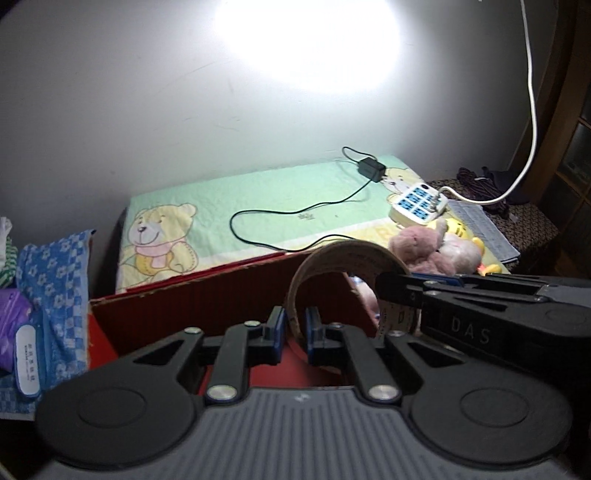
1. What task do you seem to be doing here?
I seem to be moving a roll of tape into or out of an open red box.
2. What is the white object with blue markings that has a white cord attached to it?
It is a power strip.
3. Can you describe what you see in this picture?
A black gripper holds a roll of tape over an open red box, with a pale green bear-print cloth, a white power strip, cables and soft toys behind it, and a blue patterned cloth with a purple package on the left.
4. Tell me the distance between the camera and the bear-print cloth seen at x=259, y=192.
~61.1 cm.
